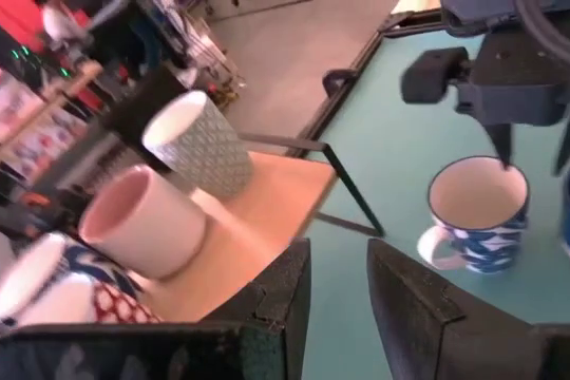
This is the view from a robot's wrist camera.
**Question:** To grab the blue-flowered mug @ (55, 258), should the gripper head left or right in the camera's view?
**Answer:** left

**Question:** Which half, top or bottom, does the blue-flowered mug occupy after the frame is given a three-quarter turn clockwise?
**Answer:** bottom

